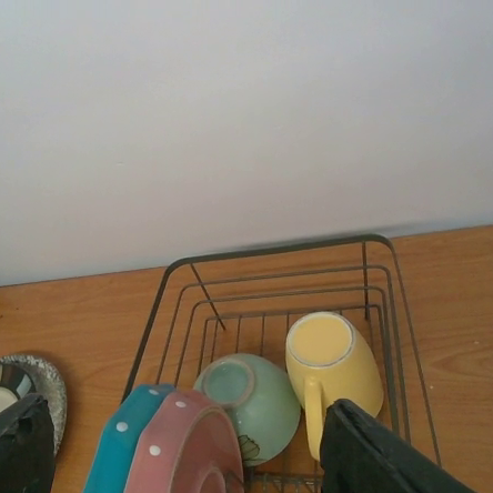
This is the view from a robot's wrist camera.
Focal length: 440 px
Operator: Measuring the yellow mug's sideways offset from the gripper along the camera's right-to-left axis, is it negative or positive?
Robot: negative
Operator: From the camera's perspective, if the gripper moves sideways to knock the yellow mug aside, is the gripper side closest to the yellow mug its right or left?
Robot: right
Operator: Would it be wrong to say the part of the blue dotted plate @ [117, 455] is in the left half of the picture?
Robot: no
